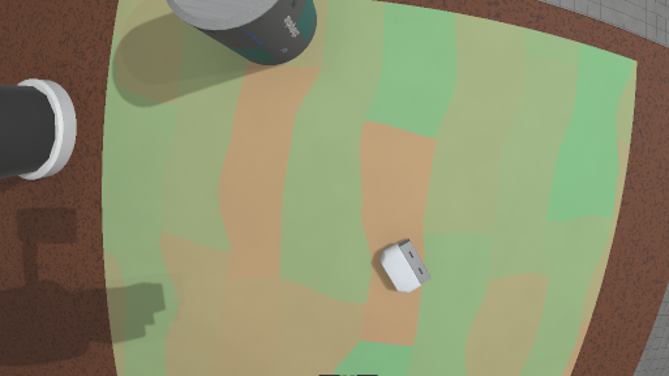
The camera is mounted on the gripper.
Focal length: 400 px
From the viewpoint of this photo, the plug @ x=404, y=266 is 290 mm away.
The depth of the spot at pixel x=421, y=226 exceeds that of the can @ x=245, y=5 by 135 mm.
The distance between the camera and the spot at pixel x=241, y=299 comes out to 312 mm.
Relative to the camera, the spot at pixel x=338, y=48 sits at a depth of 280 mm.
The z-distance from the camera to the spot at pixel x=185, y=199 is 302 mm.
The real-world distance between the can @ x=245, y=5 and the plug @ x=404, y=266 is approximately 210 mm.
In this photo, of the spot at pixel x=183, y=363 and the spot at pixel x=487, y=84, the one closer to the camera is the spot at pixel x=487, y=84.
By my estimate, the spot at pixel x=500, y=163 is 287 mm from the camera.
